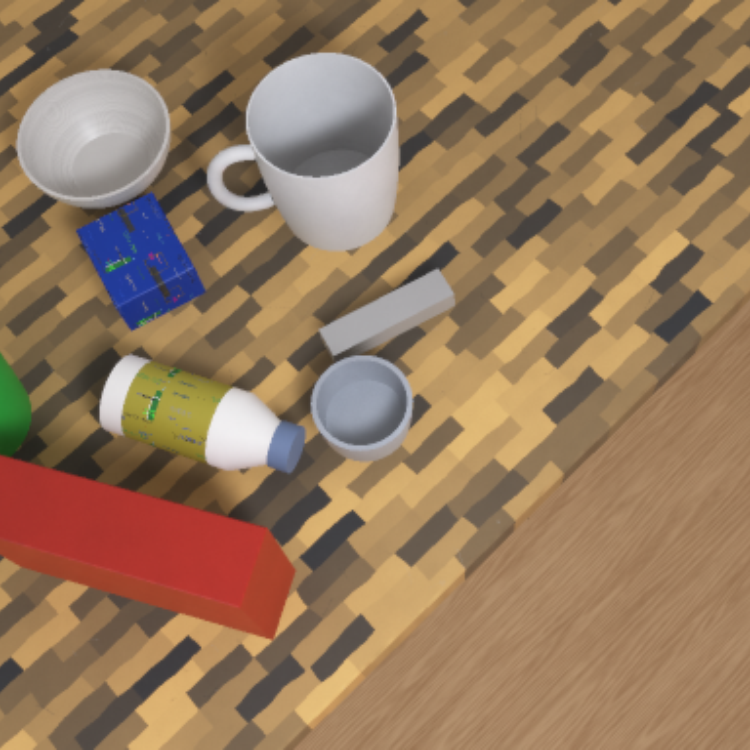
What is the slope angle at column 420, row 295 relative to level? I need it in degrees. 1 deg
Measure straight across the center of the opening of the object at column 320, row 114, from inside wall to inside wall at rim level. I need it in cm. 9 centimetres
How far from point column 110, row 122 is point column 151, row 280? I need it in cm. 16 centimetres
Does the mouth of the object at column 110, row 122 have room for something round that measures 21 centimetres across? no
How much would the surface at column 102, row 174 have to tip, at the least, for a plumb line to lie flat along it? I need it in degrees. 90 deg
